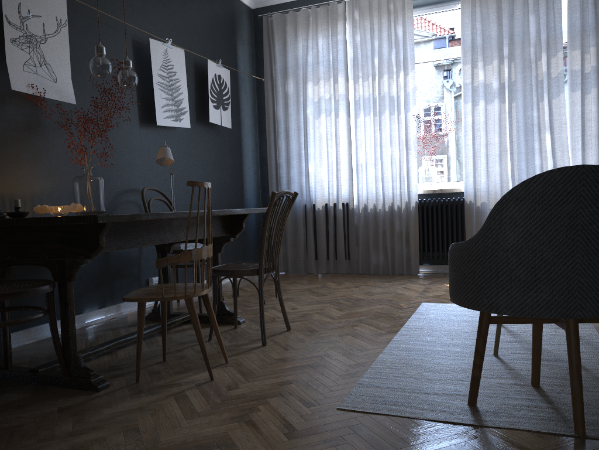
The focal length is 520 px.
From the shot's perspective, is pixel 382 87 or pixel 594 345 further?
pixel 382 87

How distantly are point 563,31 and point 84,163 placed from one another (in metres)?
4.39

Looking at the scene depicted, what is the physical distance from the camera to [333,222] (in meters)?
5.44

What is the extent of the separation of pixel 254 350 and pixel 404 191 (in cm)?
295

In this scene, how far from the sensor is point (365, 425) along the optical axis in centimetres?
170

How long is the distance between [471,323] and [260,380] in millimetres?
1442

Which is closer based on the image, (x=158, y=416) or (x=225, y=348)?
(x=158, y=416)

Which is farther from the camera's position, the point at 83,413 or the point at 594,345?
the point at 594,345

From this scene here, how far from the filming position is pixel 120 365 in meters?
2.48

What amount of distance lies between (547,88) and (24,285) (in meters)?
4.36

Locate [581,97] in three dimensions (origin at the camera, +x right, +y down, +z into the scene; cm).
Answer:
(243, -117, 447)

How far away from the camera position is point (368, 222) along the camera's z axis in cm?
524

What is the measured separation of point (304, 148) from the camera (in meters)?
5.49

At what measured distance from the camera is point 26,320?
1996 mm

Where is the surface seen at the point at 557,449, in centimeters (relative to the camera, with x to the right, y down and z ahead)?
(74, 62, 149)

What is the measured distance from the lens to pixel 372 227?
17.2ft

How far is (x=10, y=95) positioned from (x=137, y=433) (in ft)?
7.24

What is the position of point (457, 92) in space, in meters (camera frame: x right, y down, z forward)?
(1.60, -1.42, 5.26)

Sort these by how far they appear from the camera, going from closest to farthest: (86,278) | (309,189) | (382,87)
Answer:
(86,278)
(382,87)
(309,189)

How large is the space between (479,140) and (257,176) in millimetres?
2392

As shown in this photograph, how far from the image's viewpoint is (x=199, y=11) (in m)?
4.80

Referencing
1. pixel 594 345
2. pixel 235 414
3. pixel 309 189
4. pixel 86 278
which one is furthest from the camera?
pixel 309 189

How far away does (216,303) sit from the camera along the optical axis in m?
2.88
